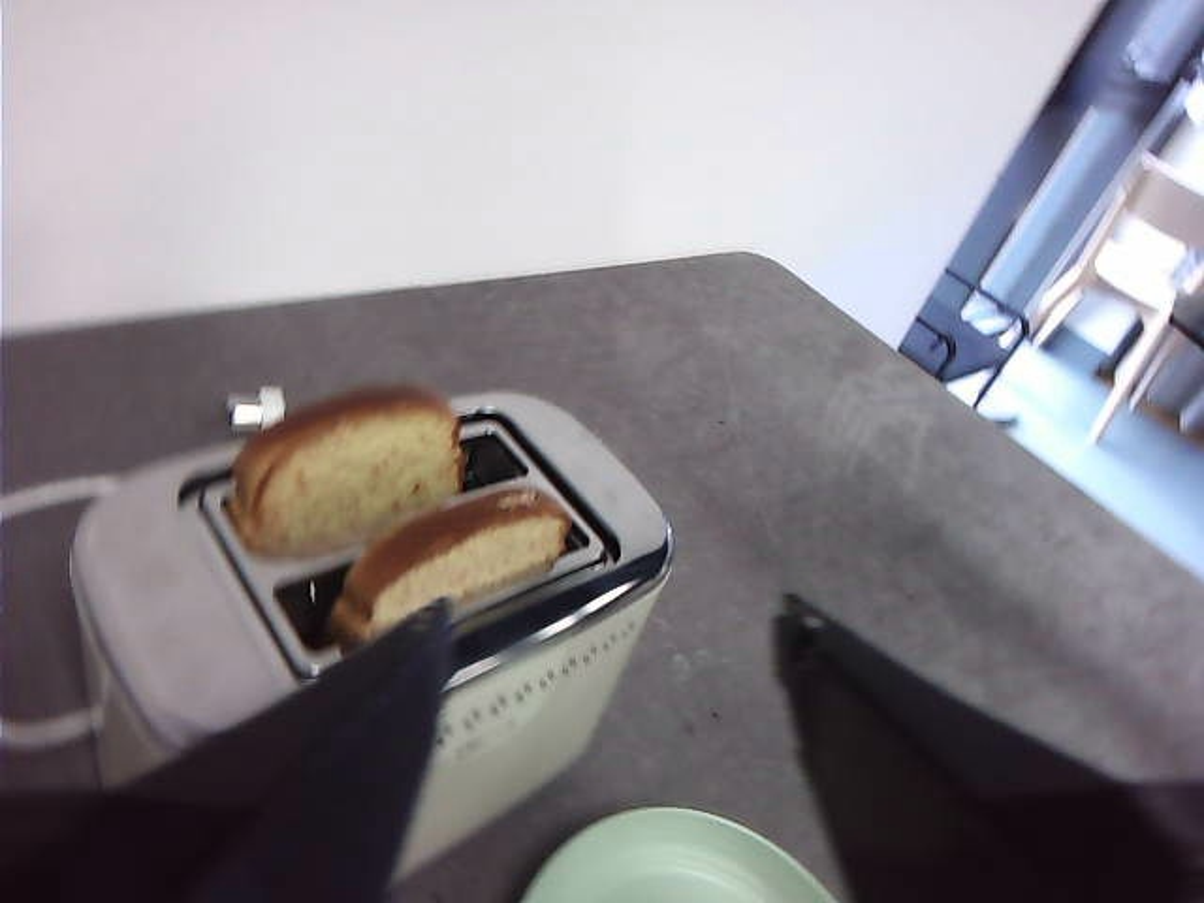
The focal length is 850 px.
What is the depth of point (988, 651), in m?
0.71
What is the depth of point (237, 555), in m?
0.35
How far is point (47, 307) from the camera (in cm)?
67.0
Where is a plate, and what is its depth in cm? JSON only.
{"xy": [642, 855], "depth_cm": 48.1}
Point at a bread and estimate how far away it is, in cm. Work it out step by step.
Location: (348, 465)
Endpoints: (230, 508), (458, 432)
Size in the image = sqrt((458 - 230)^2 + (508 - 432)^2) = 240 px
Actual size ≈ 10.5 cm
Distance = focal length * actual size / size in the image = 850 * 10.5 / 240 = 37.2 cm
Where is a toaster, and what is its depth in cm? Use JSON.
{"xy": [202, 629], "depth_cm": 32.0}
